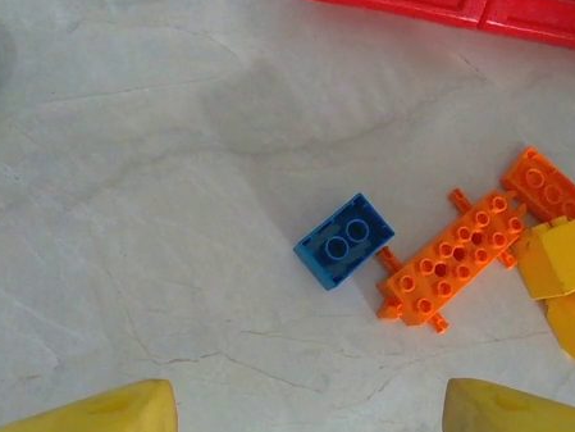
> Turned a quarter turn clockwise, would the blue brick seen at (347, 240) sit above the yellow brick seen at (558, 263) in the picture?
yes
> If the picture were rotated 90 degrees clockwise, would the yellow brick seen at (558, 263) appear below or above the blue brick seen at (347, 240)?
below
